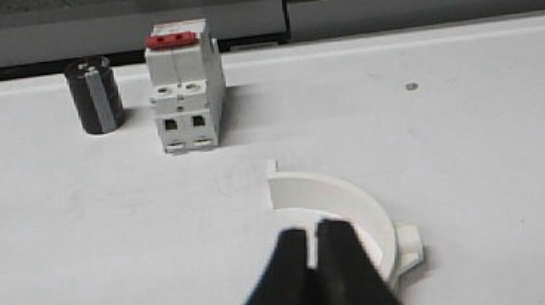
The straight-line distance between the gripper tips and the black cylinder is 0.386 metres.
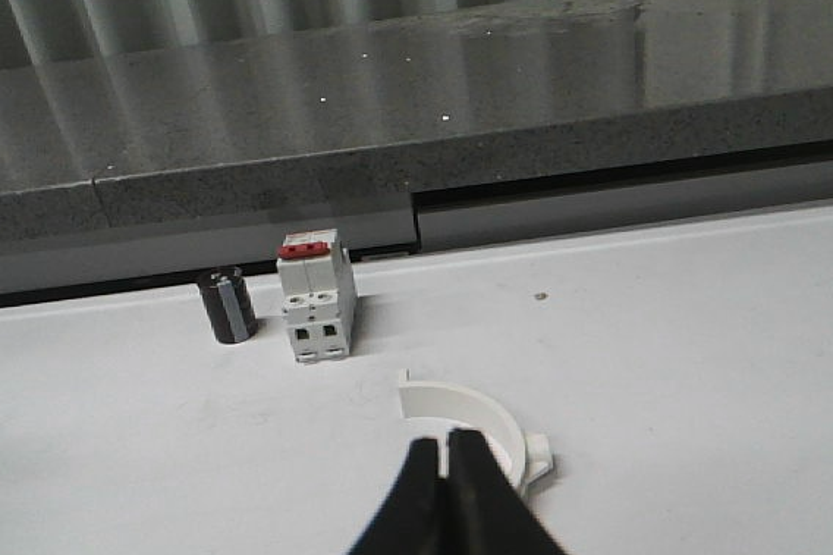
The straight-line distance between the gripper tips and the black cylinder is 0.387 metres.
